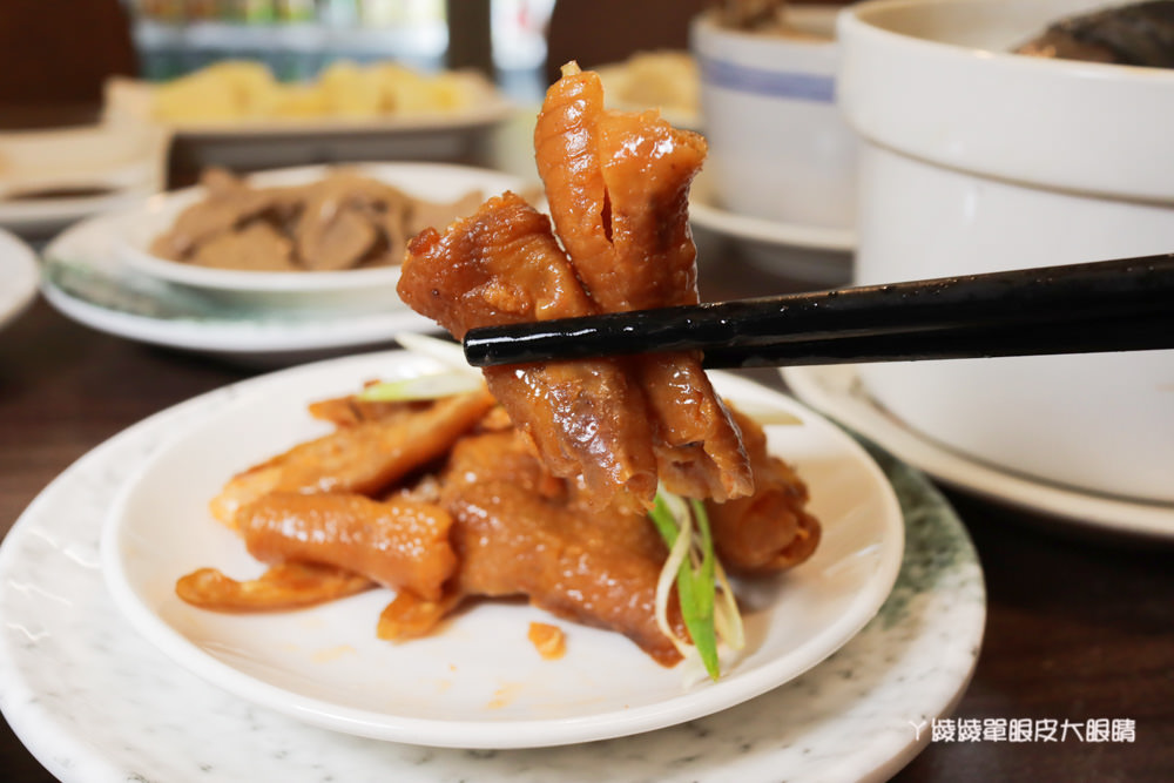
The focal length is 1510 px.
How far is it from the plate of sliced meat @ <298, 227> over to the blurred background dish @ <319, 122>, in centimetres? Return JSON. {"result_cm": 20}
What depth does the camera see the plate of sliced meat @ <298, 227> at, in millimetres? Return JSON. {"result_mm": 566}
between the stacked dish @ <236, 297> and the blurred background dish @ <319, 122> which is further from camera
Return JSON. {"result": "blurred background dish"}
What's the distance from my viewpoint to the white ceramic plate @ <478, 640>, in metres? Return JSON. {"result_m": 0.37}
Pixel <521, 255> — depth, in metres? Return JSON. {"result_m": 0.33}
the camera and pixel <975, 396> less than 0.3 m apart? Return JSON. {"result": false}
